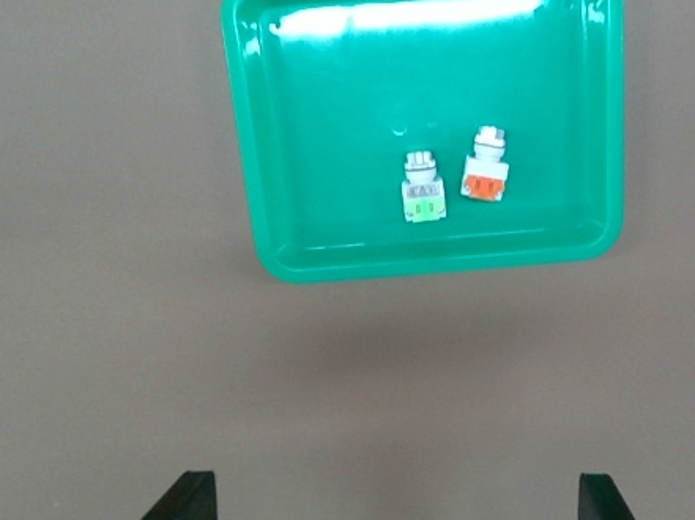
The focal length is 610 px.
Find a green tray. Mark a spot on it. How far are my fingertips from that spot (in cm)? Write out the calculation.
Where the fingertips would meet: at (399, 486), depth ≈ 16.4 cm
Green tray: at (364, 63), depth ≈ 53.6 cm
Forward = object depth − fingertip depth = 53.6 − 16.4 = 37.2 cm
Right of the fingertips ≈ -5.4 cm
Down from the fingertips ≈ -23.1 cm
Straight-line distance = √(forward² + right² + down²) = √(37.2² + (-5.4)² + (-23.1)²) = 44.1 cm
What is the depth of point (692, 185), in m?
0.581
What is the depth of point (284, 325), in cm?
59.3
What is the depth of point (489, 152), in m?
0.539
